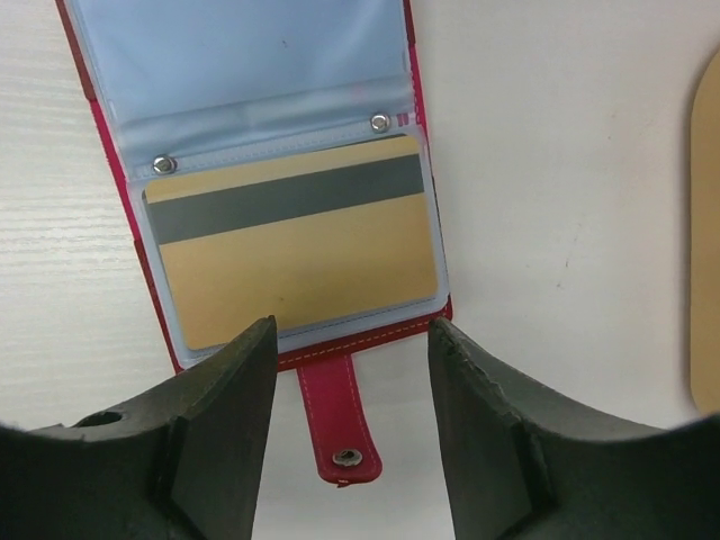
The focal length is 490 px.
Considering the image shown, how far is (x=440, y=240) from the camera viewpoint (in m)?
0.17

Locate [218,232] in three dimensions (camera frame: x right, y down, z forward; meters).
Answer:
(-0.043, -0.012, 0.149)

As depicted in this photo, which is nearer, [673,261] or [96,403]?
[96,403]

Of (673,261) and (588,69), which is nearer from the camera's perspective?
(588,69)

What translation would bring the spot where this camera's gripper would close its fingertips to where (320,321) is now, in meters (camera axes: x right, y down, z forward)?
(-0.011, 0.000, 0.011)

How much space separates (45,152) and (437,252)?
12.7 cm

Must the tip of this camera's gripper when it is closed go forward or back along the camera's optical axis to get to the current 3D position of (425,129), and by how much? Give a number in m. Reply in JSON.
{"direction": "forward", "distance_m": 0.019}

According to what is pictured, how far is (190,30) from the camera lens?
140 millimetres

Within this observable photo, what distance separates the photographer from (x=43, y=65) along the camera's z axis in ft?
0.47

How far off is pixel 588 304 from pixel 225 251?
149 millimetres

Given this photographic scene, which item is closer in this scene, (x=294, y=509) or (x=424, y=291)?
(x=424, y=291)

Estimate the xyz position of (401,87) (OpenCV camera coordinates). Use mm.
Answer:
(13, -60, 159)

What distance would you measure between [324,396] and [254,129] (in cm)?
9.4

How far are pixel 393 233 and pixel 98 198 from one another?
0.10 metres

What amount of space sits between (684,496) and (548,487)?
20mm

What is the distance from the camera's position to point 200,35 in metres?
0.14

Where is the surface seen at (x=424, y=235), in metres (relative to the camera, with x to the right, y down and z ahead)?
(0.022, -0.011, 0.163)

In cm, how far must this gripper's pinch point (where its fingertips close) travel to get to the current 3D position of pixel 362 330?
2.2

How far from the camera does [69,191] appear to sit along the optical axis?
15.1 centimetres

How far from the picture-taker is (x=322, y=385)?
176 mm

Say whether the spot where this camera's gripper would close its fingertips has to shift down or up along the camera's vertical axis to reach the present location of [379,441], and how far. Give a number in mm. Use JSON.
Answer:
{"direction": "down", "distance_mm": 52}

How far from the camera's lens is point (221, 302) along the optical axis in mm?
152

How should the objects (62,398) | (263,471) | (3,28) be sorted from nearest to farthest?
(3,28) < (62,398) < (263,471)

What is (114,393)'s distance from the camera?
168 millimetres

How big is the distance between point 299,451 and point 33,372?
0.10 metres

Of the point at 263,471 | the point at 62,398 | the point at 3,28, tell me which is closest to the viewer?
the point at 3,28

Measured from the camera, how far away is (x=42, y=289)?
156 mm
